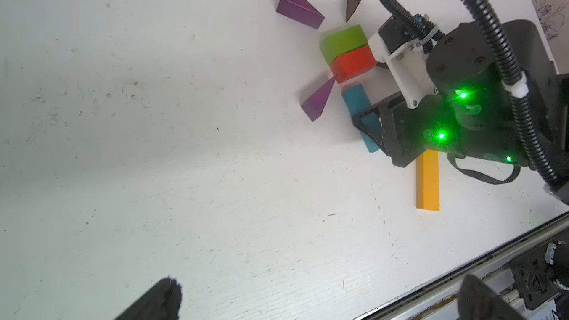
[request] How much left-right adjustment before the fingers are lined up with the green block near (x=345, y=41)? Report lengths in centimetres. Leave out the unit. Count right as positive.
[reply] 3.6
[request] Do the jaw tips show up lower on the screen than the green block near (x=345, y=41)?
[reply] yes
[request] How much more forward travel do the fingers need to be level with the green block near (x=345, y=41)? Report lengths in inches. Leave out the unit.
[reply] 13.5
